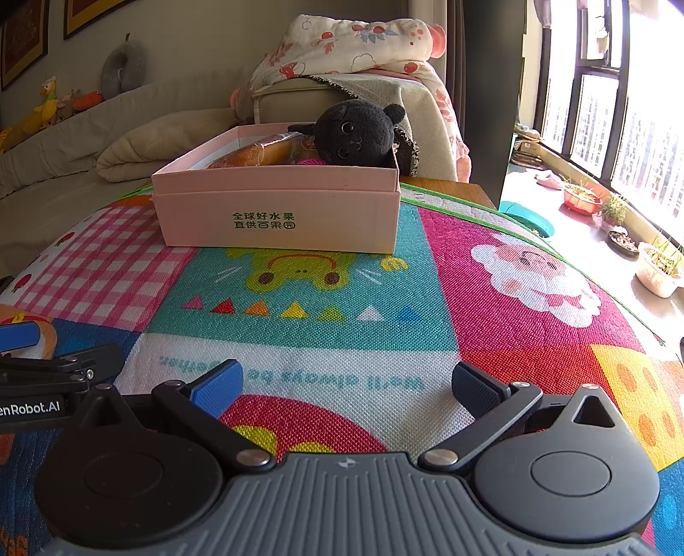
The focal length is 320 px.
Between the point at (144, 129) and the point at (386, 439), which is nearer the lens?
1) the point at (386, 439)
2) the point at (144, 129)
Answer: 1
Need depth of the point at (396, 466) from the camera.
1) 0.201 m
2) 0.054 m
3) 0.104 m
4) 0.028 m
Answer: 2
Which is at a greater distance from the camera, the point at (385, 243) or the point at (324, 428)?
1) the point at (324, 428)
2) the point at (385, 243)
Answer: 2
